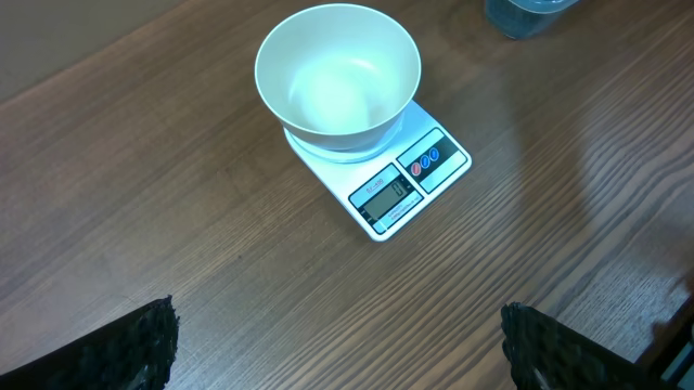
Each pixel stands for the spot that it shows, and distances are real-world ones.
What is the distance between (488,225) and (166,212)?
37.2cm

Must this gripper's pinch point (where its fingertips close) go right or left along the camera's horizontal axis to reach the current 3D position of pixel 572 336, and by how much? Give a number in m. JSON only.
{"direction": "right", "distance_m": 0.048}

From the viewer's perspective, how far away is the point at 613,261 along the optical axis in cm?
38.3

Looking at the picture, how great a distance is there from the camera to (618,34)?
49.3 centimetres

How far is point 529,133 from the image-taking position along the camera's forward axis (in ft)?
1.438

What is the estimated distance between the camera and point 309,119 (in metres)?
0.403

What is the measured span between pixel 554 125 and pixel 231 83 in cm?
42.4

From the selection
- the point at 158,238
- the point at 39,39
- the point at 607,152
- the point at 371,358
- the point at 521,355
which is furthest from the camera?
the point at 39,39

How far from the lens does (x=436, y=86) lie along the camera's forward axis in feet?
1.528

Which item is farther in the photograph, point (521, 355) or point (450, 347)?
point (450, 347)

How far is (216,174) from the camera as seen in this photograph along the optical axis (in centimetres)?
42.5

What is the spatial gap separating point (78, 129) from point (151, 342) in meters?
0.492

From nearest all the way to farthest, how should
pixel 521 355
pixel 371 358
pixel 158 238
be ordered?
pixel 521 355 < pixel 371 358 < pixel 158 238

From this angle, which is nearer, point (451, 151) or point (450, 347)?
point (450, 347)

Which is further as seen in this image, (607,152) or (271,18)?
(271,18)

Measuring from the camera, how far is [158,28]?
510mm

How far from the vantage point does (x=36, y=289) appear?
15.00 inches

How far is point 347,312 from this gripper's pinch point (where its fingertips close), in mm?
286

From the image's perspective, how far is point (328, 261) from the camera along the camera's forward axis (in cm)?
38.6

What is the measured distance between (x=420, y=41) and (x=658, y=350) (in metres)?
0.453

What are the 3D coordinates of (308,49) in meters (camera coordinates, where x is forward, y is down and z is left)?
(0.408, -0.171, 0.046)

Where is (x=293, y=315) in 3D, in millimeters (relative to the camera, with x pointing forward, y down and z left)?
(367, 125, 57)

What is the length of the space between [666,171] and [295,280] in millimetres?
457

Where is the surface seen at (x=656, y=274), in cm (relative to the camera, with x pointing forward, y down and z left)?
(37.7, 8.6, -33.5)

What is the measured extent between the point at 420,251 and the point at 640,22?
47.4 centimetres

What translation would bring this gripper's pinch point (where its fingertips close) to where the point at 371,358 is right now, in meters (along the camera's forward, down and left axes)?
(0.257, 0.129, -0.025)

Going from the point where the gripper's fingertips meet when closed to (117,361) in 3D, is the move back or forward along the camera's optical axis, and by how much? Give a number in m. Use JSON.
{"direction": "back", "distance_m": 0.023}
